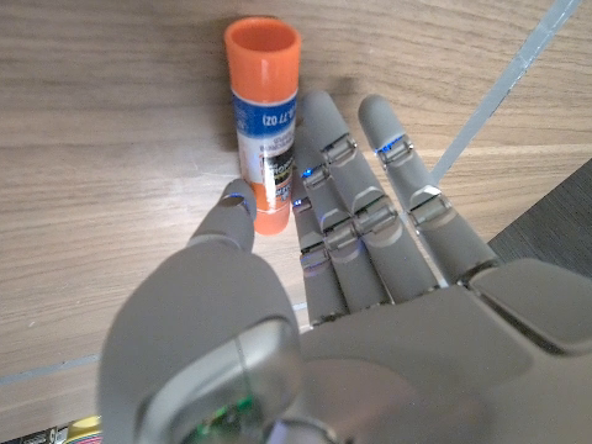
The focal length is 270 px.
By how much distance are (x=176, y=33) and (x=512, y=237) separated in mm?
1696

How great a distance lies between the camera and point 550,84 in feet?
0.615

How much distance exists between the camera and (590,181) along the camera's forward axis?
1.132 metres

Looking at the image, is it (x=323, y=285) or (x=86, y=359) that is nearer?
(x=323, y=285)

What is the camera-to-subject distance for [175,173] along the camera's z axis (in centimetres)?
15.2

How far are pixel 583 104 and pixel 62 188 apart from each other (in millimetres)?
361

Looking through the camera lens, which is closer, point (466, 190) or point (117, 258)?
point (117, 258)

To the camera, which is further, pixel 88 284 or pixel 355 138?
pixel 88 284

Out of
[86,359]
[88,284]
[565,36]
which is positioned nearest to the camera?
[565,36]

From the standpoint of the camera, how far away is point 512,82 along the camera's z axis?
0.575 ft

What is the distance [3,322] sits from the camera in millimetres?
204

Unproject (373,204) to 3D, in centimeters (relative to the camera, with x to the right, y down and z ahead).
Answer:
(2.9, -0.6, 10.1)

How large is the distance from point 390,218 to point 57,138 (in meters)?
0.142

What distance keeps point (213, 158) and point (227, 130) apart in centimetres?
1.8

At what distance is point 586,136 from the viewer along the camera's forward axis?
255 mm

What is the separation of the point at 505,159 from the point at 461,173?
0.043 meters

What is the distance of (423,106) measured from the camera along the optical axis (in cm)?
16.9

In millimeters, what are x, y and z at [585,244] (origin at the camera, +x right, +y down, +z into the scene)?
(1239, 92, 1137)

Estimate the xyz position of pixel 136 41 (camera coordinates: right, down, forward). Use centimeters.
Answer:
(-5.9, -6.1, 10.5)

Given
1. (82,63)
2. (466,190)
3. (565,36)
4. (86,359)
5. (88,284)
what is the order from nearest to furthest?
(82,63) → (565,36) → (88,284) → (466,190) → (86,359)

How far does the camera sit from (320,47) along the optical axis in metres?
0.126

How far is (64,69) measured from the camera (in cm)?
10.5

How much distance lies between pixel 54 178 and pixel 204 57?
9.1 cm
